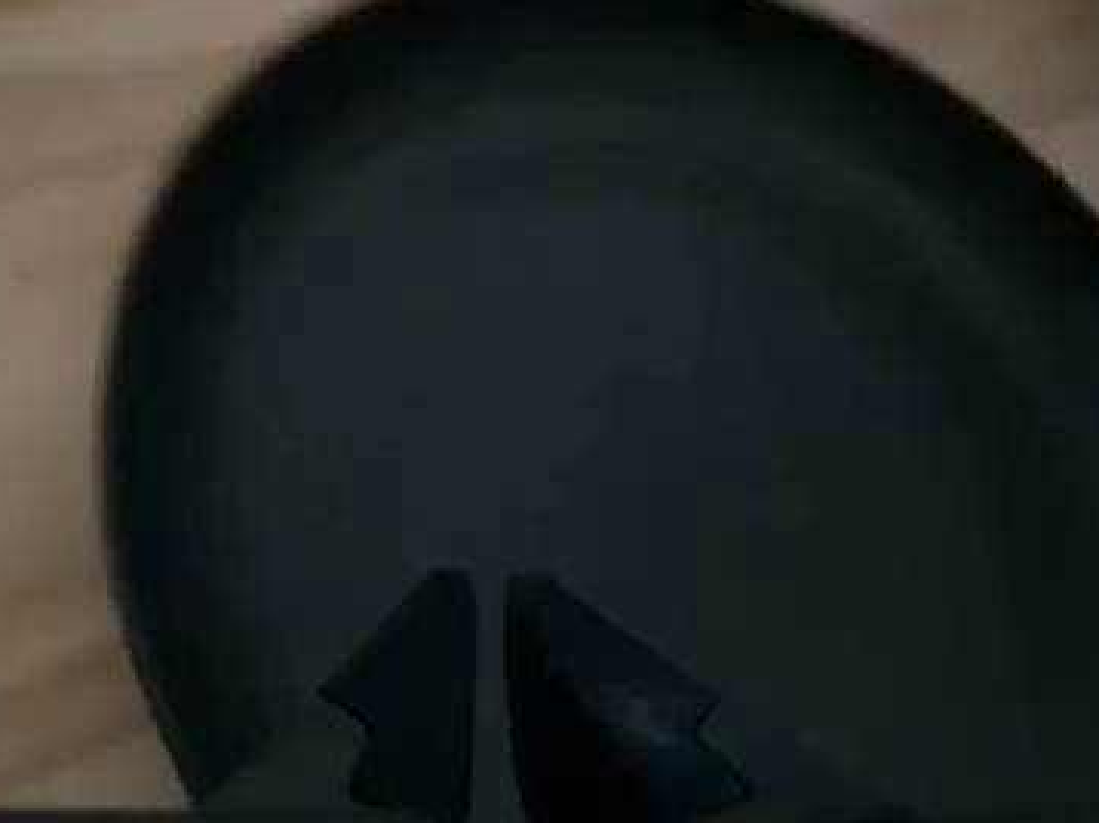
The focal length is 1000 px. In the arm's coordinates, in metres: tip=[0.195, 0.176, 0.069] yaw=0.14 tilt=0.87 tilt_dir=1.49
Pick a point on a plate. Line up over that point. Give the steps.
Plate: pixel (710, 388)
Where the gripper would land: (352, 767)
Gap right in the image ≈ 0.079 m
Gap up in the image ≈ 0.087 m
Image right, in the arm's axes = (cos(yaw), sin(yaw)) = (cos(0.14), sin(0.14)) = (0.990, 0.140)
Image up, in the arm's axes = (-sin(yaw), cos(yaw)) = (-0.140, 0.990)
Move = gap right × image right + gap up × image up = 0.079 × (0.990, 0.140) + 0.087 × (-0.140, 0.990) = (0.066, 0.097) m
Goal = tip + move = (0.195, 0.176) + (0.066, 0.097) = (0.261, 0.273) m
Length of the move = √(0.066² + 0.097²) = 0.117 m
Lined up to begin with (within 0.02 m)? 0.117 ≥ 0.02, so no
